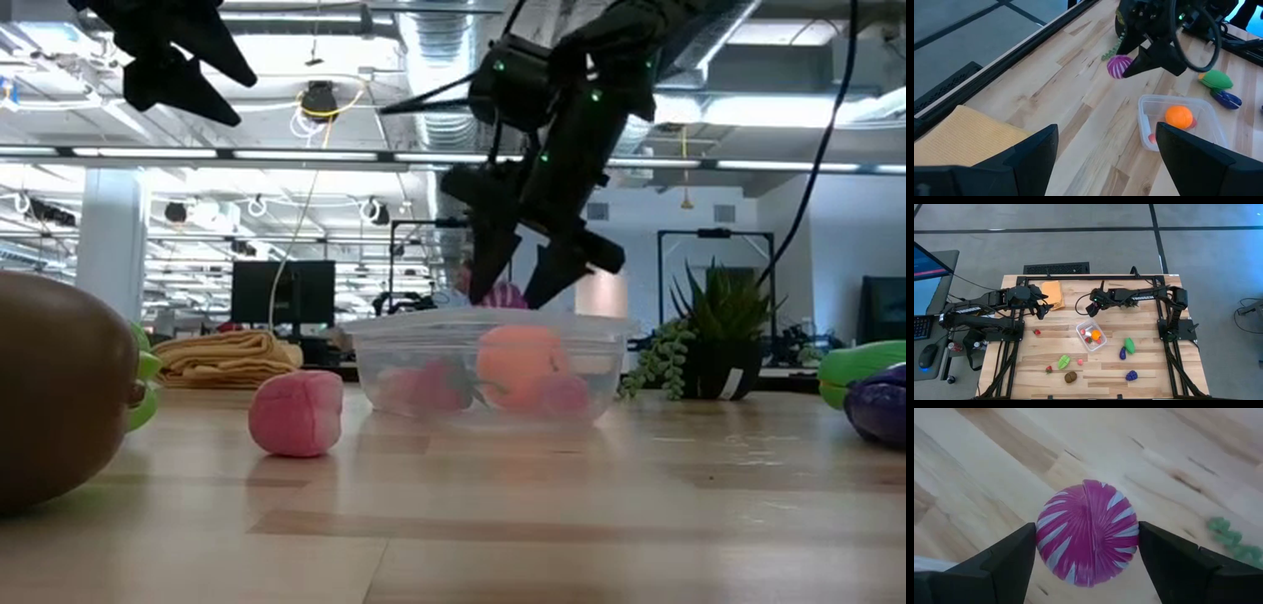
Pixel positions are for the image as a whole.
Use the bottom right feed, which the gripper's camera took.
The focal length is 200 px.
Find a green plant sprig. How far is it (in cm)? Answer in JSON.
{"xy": [1230, 539], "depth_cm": 16.0}
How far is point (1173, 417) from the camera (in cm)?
19.0
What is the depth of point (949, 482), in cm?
22.5
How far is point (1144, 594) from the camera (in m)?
0.173
